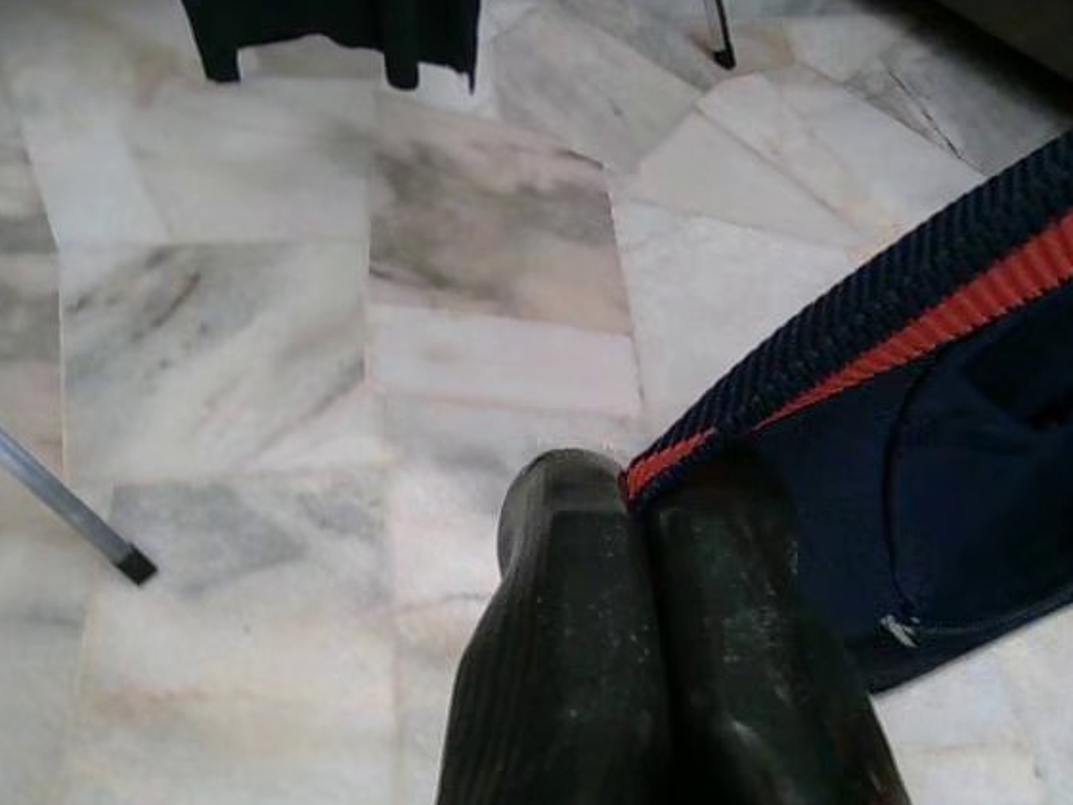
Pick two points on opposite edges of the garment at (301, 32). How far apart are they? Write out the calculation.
Physical size ≈ 30.2 cm
Edge pixels: (194, 32), (477, 32)
Size in pixels = 477 − 194 = 283 px
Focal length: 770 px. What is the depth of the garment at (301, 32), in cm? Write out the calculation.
Depth = focal length × physical size / size in pixels = 770 × 30.2 / 283 = 82.2 cm
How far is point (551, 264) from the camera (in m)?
0.96
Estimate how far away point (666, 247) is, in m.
1.00
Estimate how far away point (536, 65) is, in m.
1.15
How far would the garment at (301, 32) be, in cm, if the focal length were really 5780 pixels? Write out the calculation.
Depth = focal length × physical size / size in pixels = 5780 × 30.2 / 283 = 616.8 cm
